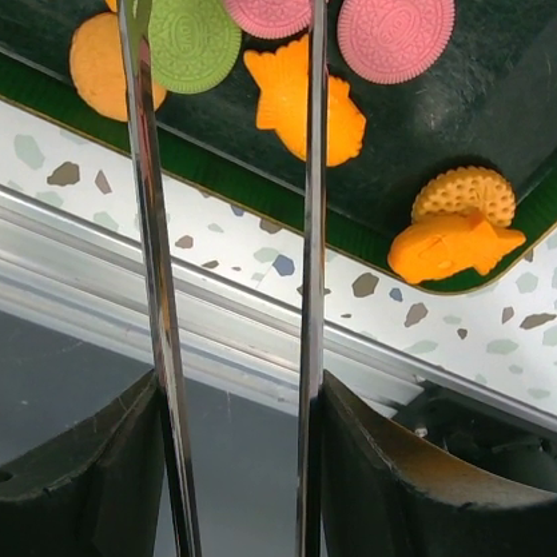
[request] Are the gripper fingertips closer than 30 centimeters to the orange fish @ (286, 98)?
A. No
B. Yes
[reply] B
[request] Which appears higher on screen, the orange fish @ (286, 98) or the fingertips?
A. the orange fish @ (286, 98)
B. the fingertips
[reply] A
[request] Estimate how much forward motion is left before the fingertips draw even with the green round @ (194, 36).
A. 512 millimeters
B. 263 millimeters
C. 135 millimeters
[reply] C
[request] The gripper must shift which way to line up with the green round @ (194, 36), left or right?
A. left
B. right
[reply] A
